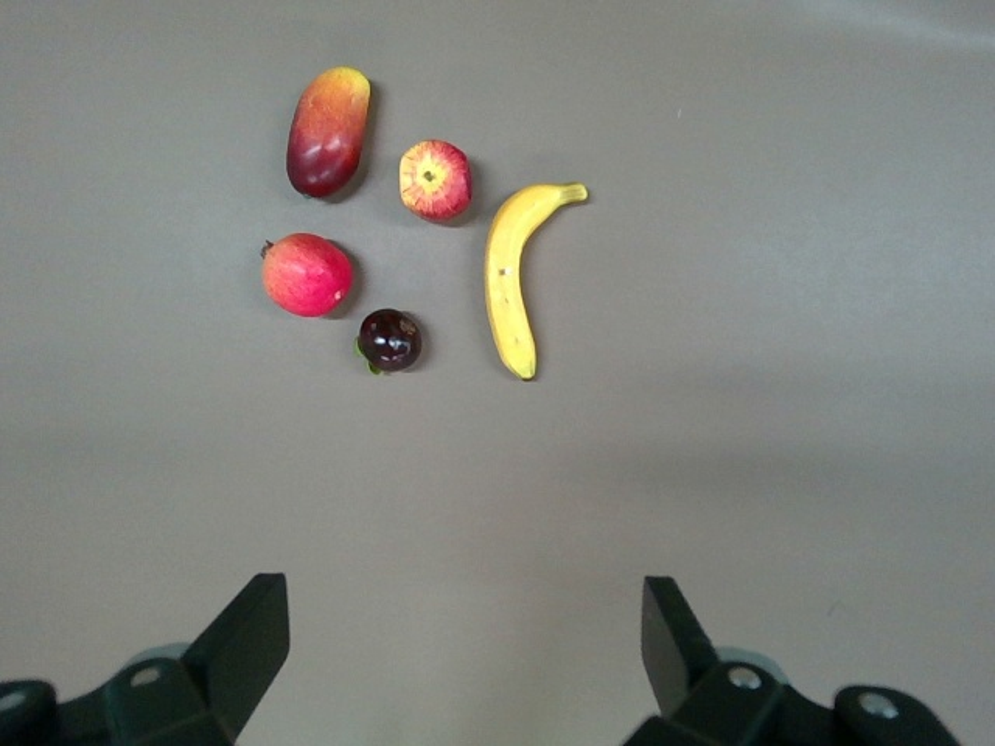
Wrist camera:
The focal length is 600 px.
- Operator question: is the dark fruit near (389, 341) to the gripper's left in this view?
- yes
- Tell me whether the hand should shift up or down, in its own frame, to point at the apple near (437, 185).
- In the gripper's own frame, the vertical direction toward the apple near (437, 185) is up.
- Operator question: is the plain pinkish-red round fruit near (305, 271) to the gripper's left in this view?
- yes
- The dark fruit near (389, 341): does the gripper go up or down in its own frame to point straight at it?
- For pointing at the dark fruit near (389, 341), the required vertical shift in the gripper frame is up.
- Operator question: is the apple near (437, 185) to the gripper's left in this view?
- yes
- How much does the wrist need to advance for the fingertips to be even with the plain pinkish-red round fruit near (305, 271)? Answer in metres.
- 0.390 m ahead.
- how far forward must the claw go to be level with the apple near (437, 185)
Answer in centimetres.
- I'd say 38.5 cm.
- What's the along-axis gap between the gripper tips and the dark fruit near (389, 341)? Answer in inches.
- The dark fruit near (389, 341) is 16.0 in ahead.
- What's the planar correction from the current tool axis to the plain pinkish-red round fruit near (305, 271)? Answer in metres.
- The gripper should go 0.168 m to the left and 0.126 m up.
